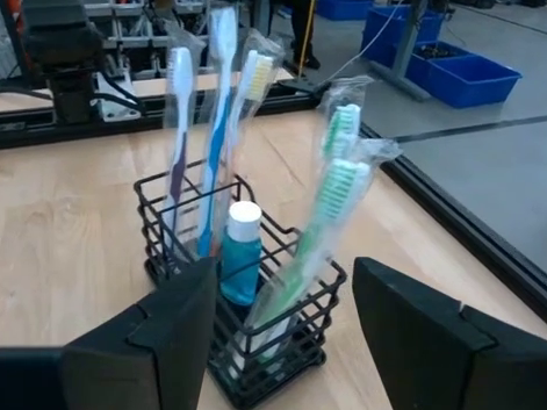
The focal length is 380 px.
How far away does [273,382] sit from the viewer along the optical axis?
25.7cm

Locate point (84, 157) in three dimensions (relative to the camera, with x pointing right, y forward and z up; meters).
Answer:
(-0.243, 0.462, 0.061)

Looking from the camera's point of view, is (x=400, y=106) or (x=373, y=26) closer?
(x=400, y=106)

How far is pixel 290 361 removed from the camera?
0.866 ft

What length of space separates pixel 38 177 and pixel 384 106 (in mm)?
2607

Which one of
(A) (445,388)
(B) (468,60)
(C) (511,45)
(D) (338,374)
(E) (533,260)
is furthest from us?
(C) (511,45)

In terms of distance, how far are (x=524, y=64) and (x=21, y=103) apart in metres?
4.247

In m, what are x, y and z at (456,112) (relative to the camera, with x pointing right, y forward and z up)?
(1.280, 2.706, 0.652)

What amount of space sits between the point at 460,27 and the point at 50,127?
4.997 m

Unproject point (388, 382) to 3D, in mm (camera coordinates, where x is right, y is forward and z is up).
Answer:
(26, 86, -40)

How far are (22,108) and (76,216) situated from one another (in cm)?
26.8

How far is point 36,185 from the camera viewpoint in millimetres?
412

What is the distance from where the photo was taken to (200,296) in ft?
0.266

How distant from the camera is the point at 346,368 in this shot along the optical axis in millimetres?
283

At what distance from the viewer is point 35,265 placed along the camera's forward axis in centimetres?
32.5

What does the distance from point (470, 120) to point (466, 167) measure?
0.656m

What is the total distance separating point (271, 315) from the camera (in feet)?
0.666

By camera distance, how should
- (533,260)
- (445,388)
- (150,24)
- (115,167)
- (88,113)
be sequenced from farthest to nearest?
(150,24) > (533,260) > (88,113) > (115,167) > (445,388)

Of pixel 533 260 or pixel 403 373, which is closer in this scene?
pixel 403 373

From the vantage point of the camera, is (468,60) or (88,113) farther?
(468,60)

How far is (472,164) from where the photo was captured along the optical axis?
86.20 inches

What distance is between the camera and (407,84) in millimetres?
2875

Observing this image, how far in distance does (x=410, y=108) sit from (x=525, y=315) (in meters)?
2.598
